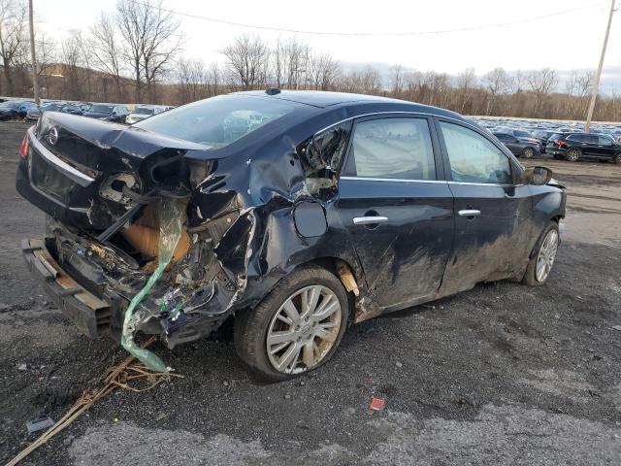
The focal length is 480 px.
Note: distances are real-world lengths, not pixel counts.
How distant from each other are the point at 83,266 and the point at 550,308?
13.8ft

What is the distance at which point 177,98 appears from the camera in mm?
61062

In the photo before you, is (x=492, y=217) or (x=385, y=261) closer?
(x=385, y=261)

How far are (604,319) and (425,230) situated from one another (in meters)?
2.38

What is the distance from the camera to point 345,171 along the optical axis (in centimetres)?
307

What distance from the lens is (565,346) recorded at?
397 cm

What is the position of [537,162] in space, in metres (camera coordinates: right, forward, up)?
(11.95, 25.30, 3.71)

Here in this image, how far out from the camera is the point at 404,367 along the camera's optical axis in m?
3.39

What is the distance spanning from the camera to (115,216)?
2.78 meters

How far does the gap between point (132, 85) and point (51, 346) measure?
61977 mm

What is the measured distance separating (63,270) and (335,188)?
1809 mm

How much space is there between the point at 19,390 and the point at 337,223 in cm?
208

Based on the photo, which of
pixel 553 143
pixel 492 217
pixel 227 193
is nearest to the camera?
pixel 227 193

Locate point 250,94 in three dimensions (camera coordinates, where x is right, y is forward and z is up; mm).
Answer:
(-479, 3852, 1110)

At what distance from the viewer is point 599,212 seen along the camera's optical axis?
36.1 feet

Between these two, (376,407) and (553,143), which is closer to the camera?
(376,407)

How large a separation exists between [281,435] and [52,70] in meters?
69.5

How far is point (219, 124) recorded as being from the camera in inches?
130

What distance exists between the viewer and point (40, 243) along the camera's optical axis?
3.36m

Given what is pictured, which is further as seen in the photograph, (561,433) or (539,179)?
(539,179)

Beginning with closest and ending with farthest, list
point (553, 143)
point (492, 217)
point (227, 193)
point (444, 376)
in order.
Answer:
point (227, 193), point (444, 376), point (492, 217), point (553, 143)

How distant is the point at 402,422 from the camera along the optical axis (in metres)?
2.80

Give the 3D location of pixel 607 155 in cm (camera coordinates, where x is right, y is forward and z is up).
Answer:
(1627, 2623, 422)
